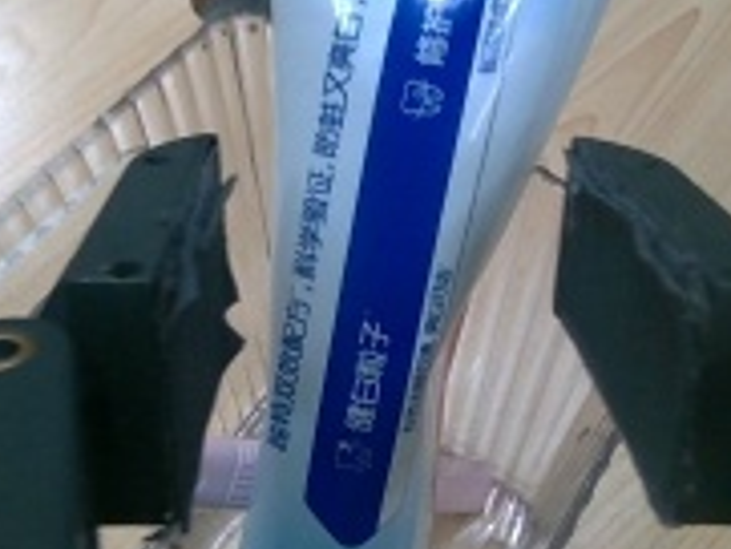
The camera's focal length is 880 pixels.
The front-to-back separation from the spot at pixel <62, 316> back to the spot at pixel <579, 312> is 2.6 centimeters.
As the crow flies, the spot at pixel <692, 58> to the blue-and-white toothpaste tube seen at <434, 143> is 24.4 centimeters.
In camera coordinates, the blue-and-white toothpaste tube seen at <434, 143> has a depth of 9.5 centimeters.
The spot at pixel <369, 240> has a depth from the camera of 9.9 centimeters.
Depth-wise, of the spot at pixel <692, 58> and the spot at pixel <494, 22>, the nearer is the spot at pixel <494, 22>.
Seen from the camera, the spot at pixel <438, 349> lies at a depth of 10.7 centimeters.
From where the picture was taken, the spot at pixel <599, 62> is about 30.5 centimeters away.
